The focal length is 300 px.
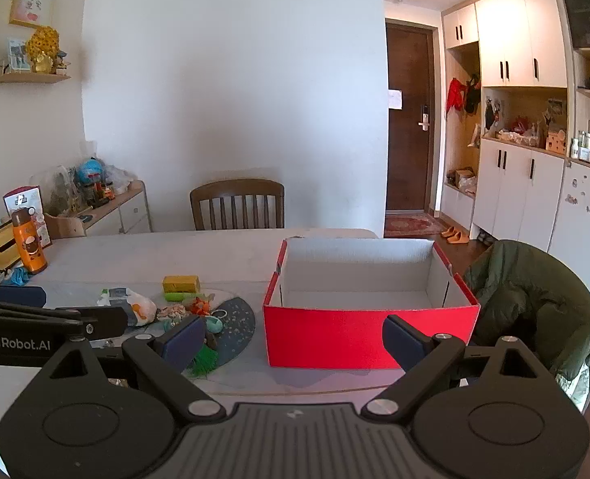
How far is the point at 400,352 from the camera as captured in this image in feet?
0.353

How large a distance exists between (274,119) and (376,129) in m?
0.506

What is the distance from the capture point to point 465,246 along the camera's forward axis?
7.989 feet

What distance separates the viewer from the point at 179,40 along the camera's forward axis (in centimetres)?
119.0

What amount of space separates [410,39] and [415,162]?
138.5 centimetres

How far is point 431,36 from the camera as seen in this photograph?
2.483 meters

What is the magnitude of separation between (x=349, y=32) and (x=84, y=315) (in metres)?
1.568

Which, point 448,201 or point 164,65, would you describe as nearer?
point 164,65

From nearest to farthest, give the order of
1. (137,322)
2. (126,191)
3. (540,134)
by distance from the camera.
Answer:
(137,322)
(126,191)
(540,134)

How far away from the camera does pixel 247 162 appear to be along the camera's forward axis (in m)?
1.462

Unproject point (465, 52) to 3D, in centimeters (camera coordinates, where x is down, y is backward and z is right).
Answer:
(-190.2, -227.5, 171.8)

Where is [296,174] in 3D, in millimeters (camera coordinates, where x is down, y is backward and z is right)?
(-324, -1499, 8)

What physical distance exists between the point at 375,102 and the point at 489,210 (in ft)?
5.095

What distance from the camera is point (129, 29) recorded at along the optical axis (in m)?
1.124

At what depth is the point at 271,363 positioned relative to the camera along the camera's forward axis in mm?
392

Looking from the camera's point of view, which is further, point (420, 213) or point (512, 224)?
point (420, 213)

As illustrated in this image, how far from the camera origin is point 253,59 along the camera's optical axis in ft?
4.145

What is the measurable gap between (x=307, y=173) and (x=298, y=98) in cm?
37.9

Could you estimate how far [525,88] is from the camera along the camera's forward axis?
5.077 ft

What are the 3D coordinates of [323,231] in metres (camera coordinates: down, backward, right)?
(-0.024, -0.855, 0.081)

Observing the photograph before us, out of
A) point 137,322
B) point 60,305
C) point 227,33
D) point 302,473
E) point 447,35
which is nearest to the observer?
point 302,473

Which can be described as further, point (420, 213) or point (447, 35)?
point (420, 213)

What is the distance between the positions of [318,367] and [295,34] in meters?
1.430
